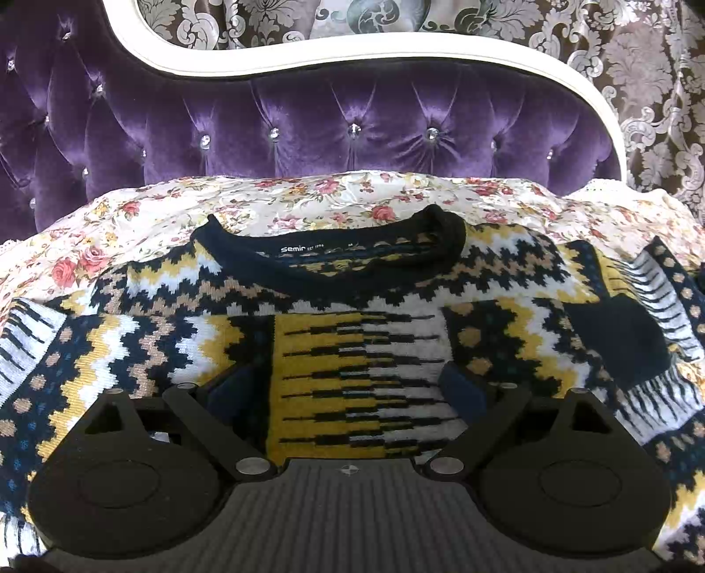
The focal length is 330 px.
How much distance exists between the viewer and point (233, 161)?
358mm

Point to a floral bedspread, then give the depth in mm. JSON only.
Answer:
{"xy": [308, 198], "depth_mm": 277}

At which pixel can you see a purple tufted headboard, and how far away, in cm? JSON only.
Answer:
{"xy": [353, 123], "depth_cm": 34.1}

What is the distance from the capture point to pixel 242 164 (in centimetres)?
36.1

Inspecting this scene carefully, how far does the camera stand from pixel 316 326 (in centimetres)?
14.9

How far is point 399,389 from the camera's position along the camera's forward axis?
126 millimetres

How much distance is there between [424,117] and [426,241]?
205 mm

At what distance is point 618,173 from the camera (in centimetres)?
37.5

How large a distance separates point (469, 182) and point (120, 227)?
0.37 meters

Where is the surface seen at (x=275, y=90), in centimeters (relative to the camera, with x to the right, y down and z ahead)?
(-8.5, -23.9, 32.5)

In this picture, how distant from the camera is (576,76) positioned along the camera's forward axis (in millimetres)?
312

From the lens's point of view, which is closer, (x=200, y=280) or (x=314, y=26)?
(x=200, y=280)

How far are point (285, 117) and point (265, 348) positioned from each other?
30.5 cm

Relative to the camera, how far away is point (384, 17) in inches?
11.39

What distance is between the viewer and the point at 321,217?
258 mm

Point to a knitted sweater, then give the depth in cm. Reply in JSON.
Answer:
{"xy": [365, 352], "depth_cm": 14.0}

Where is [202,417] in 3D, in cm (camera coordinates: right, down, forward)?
(-3.8, 3.2, 7.7)

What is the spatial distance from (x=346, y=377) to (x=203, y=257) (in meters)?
0.12

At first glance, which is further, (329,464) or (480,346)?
(480,346)
